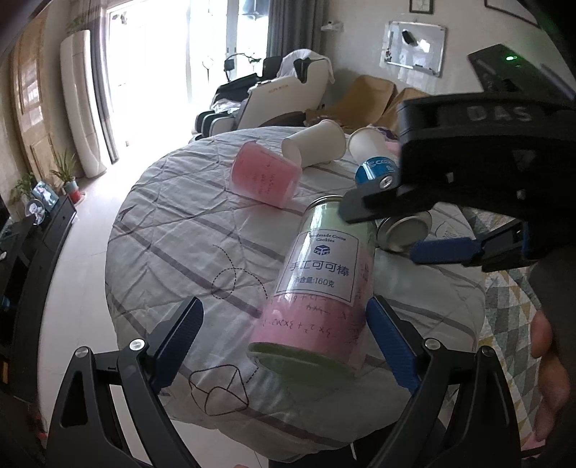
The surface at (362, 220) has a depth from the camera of 0.100 m.
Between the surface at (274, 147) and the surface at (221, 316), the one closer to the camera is the surface at (221, 316).
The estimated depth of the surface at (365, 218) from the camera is 0.097 m.
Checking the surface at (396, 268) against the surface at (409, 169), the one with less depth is the surface at (409, 169).
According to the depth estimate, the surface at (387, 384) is 0.119 m from the camera.
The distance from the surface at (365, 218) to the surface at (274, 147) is 0.336 m.
